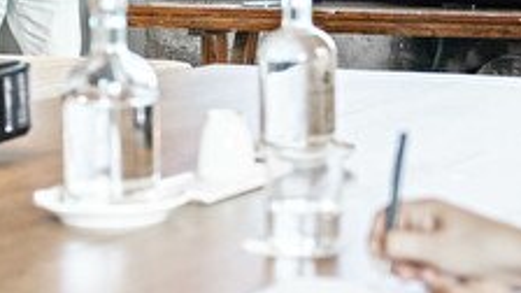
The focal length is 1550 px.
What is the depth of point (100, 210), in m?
1.381
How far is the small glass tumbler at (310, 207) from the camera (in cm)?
130.0
